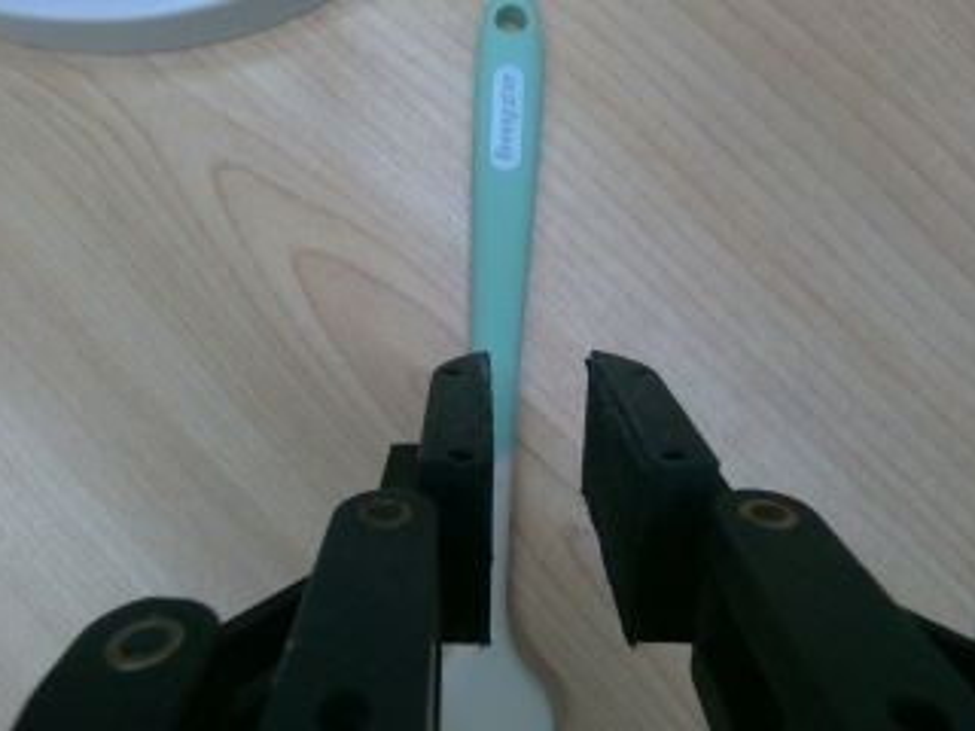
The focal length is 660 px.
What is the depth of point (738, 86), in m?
0.16
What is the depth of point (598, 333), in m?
0.15
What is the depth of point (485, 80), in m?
0.15
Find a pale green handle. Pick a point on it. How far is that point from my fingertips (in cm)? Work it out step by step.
Where the fingertips would meet: at (535, 403), depth ≈ 11.2 cm
Pale green handle: at (510, 71), depth ≈ 15.0 cm
Ahead = object depth − fingertip depth = 15.0 − 11.2 = 3.8 cm
Right of the fingertips ≈ -0.3 cm
Down from the fingertips ≈ -7.3 cm
Straight-line distance = √(ahead² + right² + down²) = √(3.8² + (-0.3)² + (-7.3)²) = 8.2 cm
